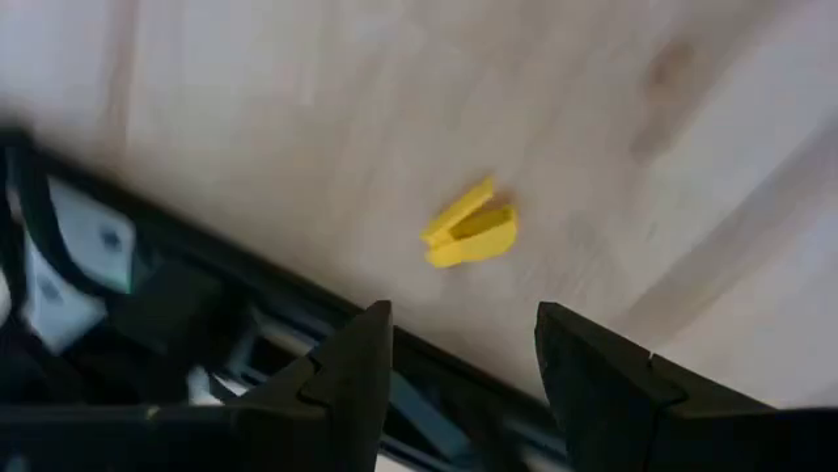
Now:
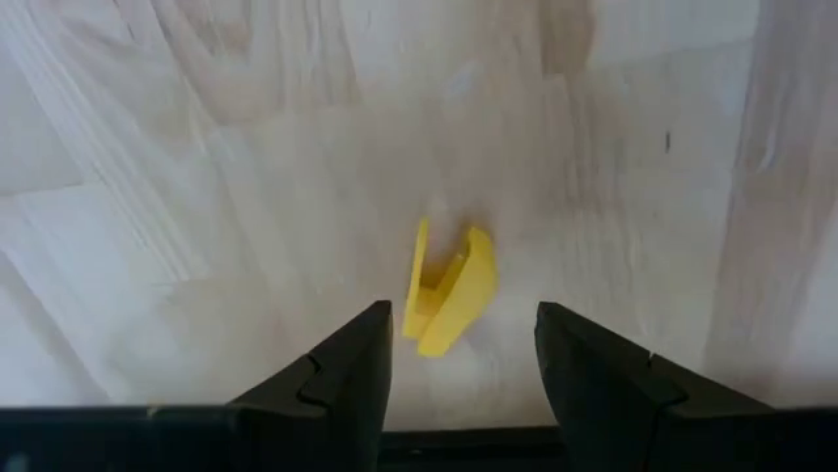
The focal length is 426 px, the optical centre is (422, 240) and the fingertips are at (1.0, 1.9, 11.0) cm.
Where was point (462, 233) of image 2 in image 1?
[503, 201]
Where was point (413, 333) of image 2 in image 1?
[434, 240]
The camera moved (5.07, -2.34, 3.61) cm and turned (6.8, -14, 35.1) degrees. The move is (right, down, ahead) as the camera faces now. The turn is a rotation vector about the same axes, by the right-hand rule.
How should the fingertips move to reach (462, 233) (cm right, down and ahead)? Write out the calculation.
In image 1: (503, 201)
Lens distortion: small
Corrected for the turn = (503, 201) rotated by (-6.8, 14, -35.1) degrees = (585, 174)
Shift in x = 585 - 462 = 123 px
Pixels from centre = 585 - 422 = 163 px
Depth = (focal length * move right - pixels from centre * move ahead) / shift = (426 * 5.07 - 163 * 3.61) / 123 = (2159.82 - 588.43) / 123 = 1571.39 / 123 = 12.8 cm
Right of the camera = (x - centre x) * depth / focal length = (462 - 422) * 12.8 / 426 = 1.2 cm
Down from the camera = (y - centre y) * depth / focal length = (233 - 240) * 12.8 / 426 = -0.2 cm
Offset = (right, down, depth) - fingertips = (1.2, -0.2, 12.8) - (1.0, 1.9, 11.0) = (0.2, -2.1, 1.8) cm
Between the fingers? no
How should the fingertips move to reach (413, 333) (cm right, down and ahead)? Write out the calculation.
In image 1: (434, 240)
Lens distortion: small
Corrected for the turn = (434, 240) rotated by (-6.8, 14, -35.1) degrees = (548, 250)
Shift in x = 548 - 413 = 135 px
Pixels from centre = 548 - 422 = 126 px
Depth = (focal length * move right - pixels from centre * move ahead) / shift = (426 * 5.07 - 126 * 3.61) / 135 = (2159.82 - 454.86) / 135 = 1704.96 / 135 = 12.6 cm
Right of the camera = (x - centre x) * depth / focal length = (413 - 422) * 12.6 / 426 = -0.3 cm
Down from the camera = (y - centre y) * depth / focal length = (333 - 240) * 12.6 / 426 = 2.8 cm
Offset = (right, down, depth) - fingertips = (-0.3, 2.8, 12.6) - (1.0, 1.9, 11.0) = (-1.3, 0.9, 1.6) cm
Between the fingers? maybe
